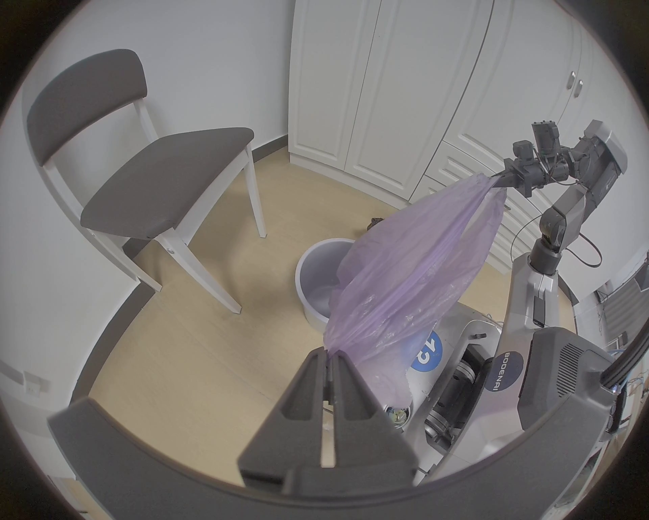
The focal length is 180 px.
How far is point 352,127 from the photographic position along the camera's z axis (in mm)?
720

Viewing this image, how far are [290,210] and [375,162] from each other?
1.633 ft

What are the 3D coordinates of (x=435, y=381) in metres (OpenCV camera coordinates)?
(0.220, 0.237, 0.264)

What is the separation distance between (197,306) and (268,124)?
45.56 inches

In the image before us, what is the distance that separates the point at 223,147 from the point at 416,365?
584 millimetres

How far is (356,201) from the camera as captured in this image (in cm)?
93.5

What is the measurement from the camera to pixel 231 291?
58.2cm

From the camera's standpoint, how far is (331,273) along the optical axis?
1.835 ft

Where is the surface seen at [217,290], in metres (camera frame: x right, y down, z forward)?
(-0.262, 0.074, 0.388)

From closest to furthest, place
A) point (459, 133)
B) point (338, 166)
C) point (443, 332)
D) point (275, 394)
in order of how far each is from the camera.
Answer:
point (443, 332) → point (275, 394) → point (459, 133) → point (338, 166)

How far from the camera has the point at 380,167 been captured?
81.0 centimetres

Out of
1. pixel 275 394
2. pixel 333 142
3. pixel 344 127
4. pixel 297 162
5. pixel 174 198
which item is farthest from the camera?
pixel 297 162

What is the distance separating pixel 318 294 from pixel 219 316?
0.351 meters

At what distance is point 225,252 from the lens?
664 millimetres

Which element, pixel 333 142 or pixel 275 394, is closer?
pixel 275 394

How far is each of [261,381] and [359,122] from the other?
110.1 centimetres

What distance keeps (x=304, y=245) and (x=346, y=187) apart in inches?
20.06

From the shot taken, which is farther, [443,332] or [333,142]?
[333,142]

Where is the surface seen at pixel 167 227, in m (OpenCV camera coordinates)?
(-0.222, -0.048, 0.194)

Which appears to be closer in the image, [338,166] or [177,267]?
[177,267]

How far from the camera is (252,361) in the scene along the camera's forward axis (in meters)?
0.469

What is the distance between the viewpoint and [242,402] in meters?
0.398

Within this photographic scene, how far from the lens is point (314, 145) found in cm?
89.4
